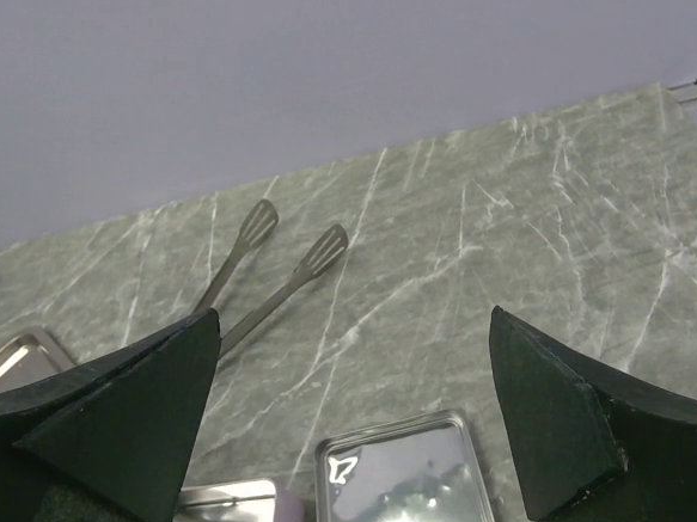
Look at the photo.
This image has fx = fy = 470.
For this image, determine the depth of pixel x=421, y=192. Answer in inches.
Estimated at 20.8 in.
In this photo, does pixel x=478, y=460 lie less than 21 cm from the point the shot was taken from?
no
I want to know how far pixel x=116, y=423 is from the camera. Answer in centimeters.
Pixel x=116, y=423 sits about 9.2 cm away.
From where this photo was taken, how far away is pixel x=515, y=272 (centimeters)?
That's 42.0 cm.
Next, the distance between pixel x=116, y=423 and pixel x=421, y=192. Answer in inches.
Looks like 18.4 in.
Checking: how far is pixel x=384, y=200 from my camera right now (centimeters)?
54.0 cm, roughly.
